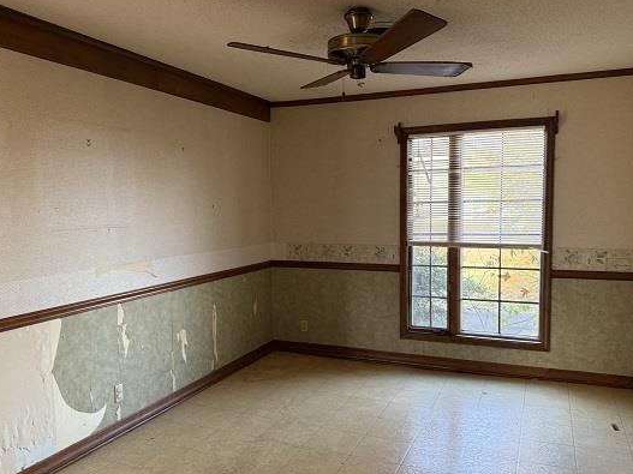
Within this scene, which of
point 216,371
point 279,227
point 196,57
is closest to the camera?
point 196,57

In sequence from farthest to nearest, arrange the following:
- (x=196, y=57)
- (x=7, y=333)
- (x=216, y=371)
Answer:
(x=216, y=371), (x=196, y=57), (x=7, y=333)

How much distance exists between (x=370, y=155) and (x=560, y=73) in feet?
5.42

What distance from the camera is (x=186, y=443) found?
3.31m

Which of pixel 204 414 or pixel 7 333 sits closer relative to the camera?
pixel 7 333

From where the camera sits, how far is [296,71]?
4022 mm

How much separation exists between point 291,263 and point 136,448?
243 cm

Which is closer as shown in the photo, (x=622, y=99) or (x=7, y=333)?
(x=7, y=333)

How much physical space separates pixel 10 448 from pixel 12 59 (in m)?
2.02

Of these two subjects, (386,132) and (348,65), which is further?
(386,132)

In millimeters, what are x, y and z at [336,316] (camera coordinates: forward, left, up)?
(5098, -196, -762)

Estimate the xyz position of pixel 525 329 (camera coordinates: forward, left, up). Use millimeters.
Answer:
(4490, -1771, -784)

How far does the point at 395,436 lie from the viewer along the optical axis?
11.1ft

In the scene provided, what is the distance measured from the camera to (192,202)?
165 inches

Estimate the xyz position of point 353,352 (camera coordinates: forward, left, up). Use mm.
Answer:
(5032, -354, -1096)

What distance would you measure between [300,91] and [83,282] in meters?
2.53

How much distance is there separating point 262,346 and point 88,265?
90.5 inches

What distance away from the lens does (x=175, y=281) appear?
3981 mm

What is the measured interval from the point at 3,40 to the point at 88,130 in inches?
25.5

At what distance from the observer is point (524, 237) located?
4.39 m

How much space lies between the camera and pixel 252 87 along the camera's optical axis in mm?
4546

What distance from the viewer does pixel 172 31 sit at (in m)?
3.10

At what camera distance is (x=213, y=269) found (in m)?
4.43
